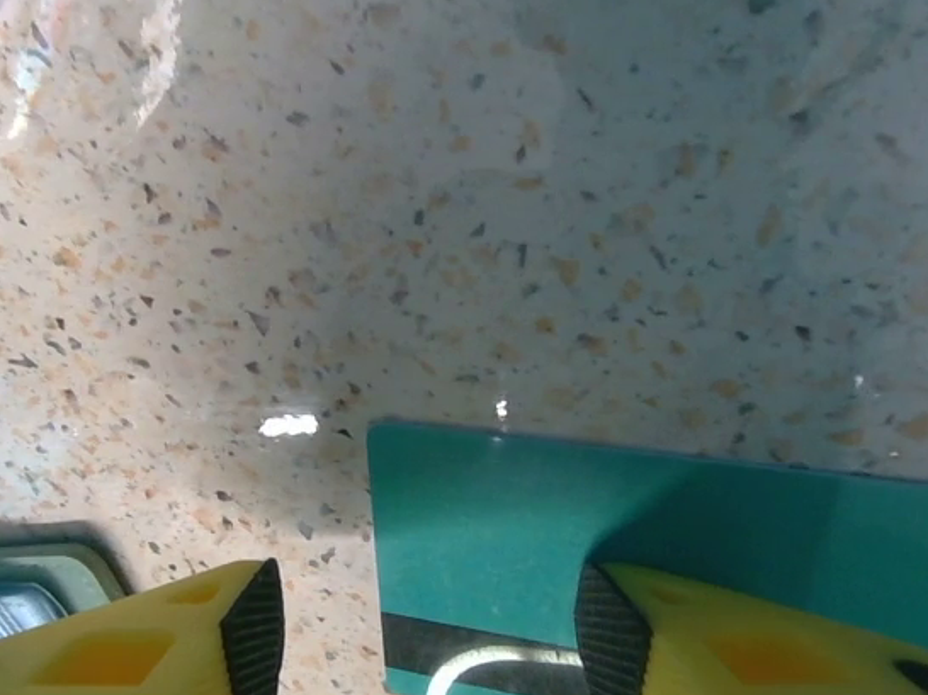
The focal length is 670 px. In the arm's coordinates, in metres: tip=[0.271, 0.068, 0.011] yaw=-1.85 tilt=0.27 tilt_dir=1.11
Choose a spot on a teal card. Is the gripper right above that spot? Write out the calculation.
Teal card: at (558, 508)
Going straight down, the gripper lands at: (443, 567)
Error right in the image ≈ 0.016 m
Error up in the image ≈ 0.013 m
Image right, in the arm's axes = (cos(yaw), sin(yaw)) = (cos(-1.85), sin(-1.85)) = (-0.276, -0.961)
Image up, in the arm's axes = (-sin(yaw), cos(yaw)) = (0.961, -0.276)
Move = error right × image right + error up × image up = 0.016 × (-0.276, -0.961) + 0.013 × (0.961, -0.276) = (0.008, -0.019) m
Target = tip + move = (0.271, 0.068) + (0.008, -0.019) = (0.279, 0.049) m
Length of the move = √(0.008² + (-0.019)²) = 0.021 m
Lined up (within 0.02 m)? 0.021 ≥ 0.02, so no
